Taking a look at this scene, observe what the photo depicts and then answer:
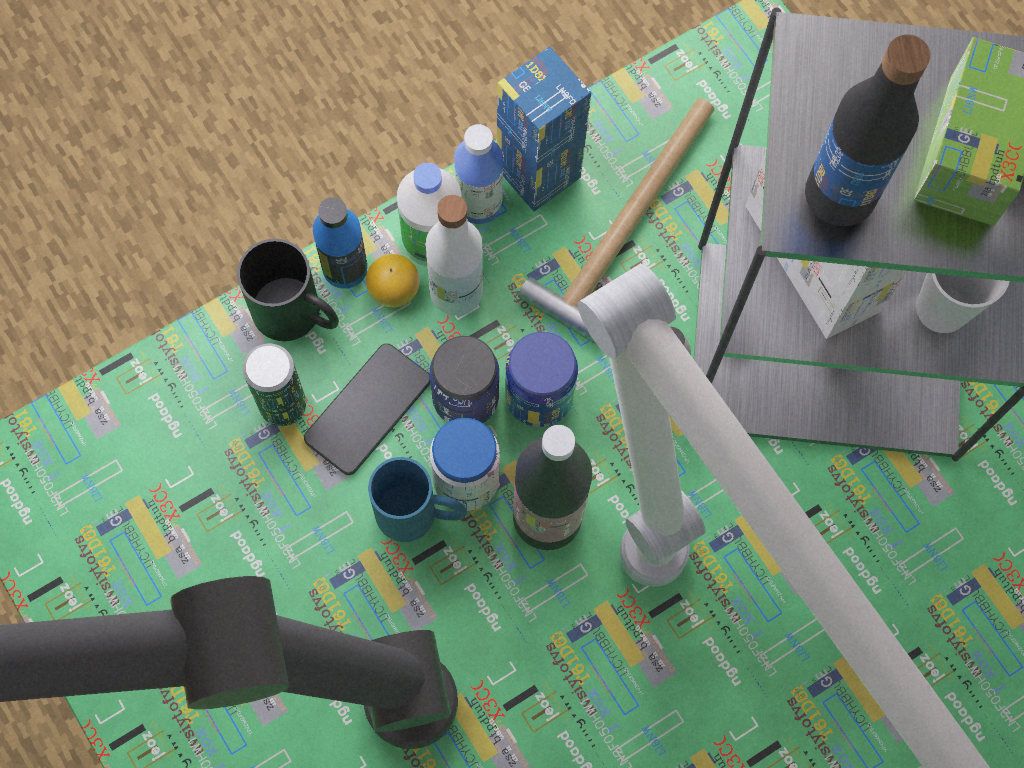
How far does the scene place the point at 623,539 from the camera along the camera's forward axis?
5.836 ft

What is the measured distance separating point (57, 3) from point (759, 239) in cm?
174.4

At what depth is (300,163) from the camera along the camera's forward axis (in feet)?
9.320

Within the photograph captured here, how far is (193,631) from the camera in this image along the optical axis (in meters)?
1.198

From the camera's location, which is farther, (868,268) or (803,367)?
(803,367)

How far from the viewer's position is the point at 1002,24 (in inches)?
115.85

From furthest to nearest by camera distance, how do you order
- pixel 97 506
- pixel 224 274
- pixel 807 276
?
pixel 224 274
pixel 97 506
pixel 807 276

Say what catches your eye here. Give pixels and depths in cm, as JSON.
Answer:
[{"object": "bottle", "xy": [339, 244], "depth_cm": 178.3}, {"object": "mug", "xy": [279, 282], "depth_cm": 189.3}]

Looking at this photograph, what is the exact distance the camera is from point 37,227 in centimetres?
279.8

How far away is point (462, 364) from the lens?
5.752 ft

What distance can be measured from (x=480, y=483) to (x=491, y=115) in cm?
128.9

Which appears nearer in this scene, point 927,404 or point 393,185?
point 927,404

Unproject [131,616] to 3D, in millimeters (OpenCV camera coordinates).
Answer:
(-280, 171, 1225)

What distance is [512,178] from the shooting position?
1.915 metres

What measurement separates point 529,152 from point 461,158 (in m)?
0.074

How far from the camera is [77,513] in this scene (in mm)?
1812

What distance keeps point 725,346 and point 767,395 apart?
0.299 m

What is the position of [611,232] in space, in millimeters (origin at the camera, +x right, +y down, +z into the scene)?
(113, -173, 1896)
